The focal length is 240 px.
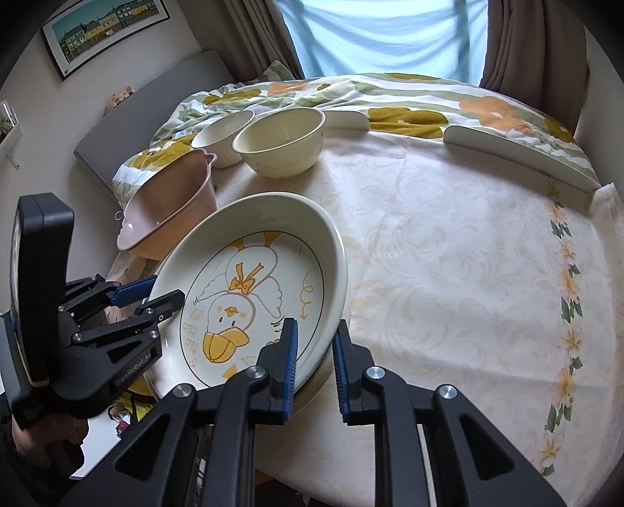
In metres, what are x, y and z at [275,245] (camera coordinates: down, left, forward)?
(-0.015, 0.026, 0.176)

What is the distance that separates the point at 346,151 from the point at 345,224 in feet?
0.378

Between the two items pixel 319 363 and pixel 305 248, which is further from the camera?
pixel 305 248

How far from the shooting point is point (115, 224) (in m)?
0.807

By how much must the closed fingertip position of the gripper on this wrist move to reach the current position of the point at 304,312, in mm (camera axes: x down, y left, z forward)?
(-9, 5, 13)

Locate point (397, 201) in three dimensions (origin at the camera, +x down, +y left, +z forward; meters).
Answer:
(-0.060, -0.081, 0.208)

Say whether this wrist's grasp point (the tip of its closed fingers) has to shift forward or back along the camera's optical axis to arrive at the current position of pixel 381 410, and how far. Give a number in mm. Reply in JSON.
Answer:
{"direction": "back", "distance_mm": 67}

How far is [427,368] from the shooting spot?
13.6cm

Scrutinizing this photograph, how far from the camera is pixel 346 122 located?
28.4 cm

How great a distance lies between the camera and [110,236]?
805mm

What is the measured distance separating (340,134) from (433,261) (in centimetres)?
21.6

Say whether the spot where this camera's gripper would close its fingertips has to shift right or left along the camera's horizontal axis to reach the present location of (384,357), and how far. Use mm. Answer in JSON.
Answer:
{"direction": "right", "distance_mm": 48}

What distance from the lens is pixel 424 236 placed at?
184mm

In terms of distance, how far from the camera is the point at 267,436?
0.457ft

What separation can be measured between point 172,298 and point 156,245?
0.099m

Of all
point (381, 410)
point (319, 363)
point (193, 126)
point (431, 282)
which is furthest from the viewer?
point (193, 126)

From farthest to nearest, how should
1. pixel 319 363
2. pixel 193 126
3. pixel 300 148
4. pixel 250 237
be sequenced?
pixel 193 126 > pixel 300 148 > pixel 250 237 > pixel 319 363

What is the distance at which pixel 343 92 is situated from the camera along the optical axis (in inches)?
29.17

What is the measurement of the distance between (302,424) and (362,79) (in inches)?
43.14

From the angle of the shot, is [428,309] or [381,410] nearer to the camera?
[381,410]

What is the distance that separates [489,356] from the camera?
0.124m

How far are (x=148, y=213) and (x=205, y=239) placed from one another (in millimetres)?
171

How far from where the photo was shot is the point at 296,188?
0.256 meters

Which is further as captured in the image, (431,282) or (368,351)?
(431,282)

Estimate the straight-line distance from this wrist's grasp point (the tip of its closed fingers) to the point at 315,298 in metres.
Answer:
0.022

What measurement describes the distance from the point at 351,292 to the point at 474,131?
0.822 feet

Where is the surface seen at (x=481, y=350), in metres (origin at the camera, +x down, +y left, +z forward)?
(0.059, -0.119, 0.128)
